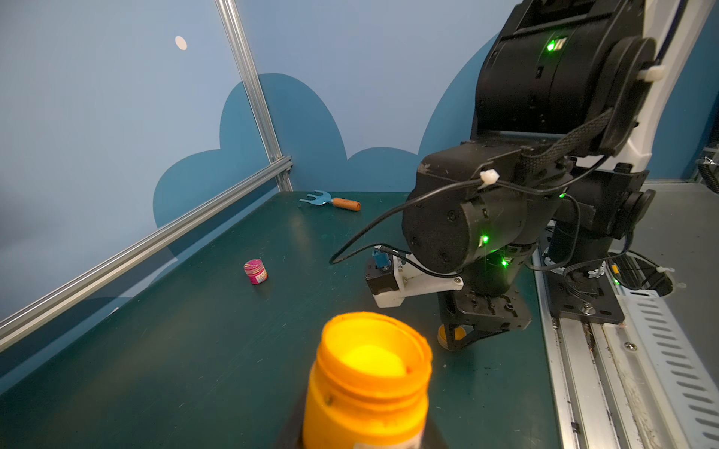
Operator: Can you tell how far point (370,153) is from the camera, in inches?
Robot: It's about 27.0 inches away.
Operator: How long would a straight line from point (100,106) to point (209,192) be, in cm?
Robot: I'd say 23.7 centimeters.
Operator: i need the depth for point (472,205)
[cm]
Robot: About 14.3 centimeters.
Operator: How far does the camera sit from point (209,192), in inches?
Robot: About 25.4 inches from the camera.
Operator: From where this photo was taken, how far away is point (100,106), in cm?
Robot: 45.3 centimeters or so.
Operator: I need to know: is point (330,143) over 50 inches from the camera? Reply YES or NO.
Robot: NO
